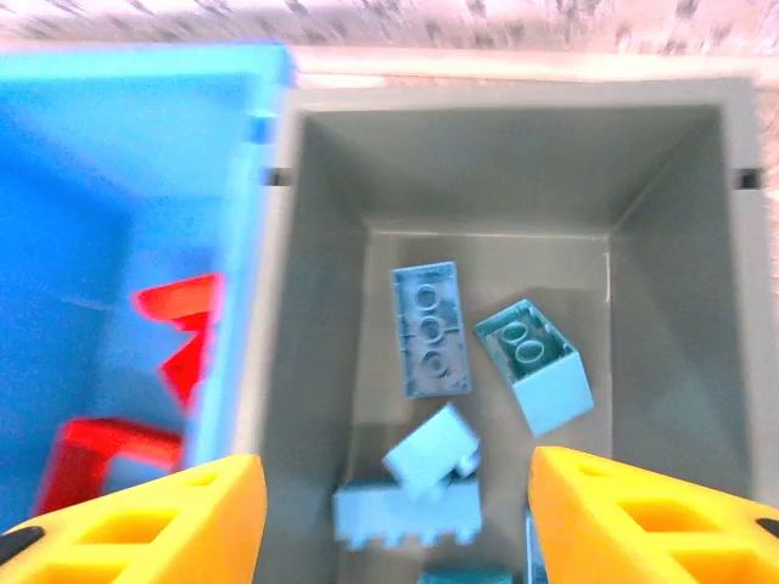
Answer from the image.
Q: What is the true length of the light blue brick located at (442, 447), not its size in pixels? In metres, please. Leave out the unit.
A: 0.033
Q: Could you estimate how far the red block located at (88, 443) is from the camera? In metres, please. Leave out the unit.
A: 0.233
Q: Is the light blue brick located at (442, 447) more than 0.0087 m wide, edge to edge?
A: yes
Q: Who's farther from the camera here, the light blue brick located at (442, 447) or the grey bin located at (601, 201)?
A: grey bin
